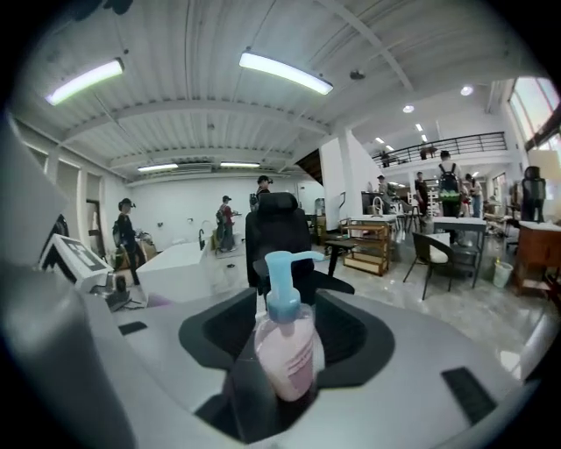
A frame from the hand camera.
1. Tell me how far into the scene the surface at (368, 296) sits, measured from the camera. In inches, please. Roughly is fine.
It's roughly 48 in from the lens.
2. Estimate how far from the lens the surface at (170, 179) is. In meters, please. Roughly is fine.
Roughly 3.55 m from the viewpoint.
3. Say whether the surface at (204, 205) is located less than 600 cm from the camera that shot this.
Yes.
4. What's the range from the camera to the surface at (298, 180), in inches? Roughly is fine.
Maybe 214 in.
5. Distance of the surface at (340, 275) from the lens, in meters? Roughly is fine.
It's about 1.79 m away.
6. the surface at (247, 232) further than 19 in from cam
Yes.
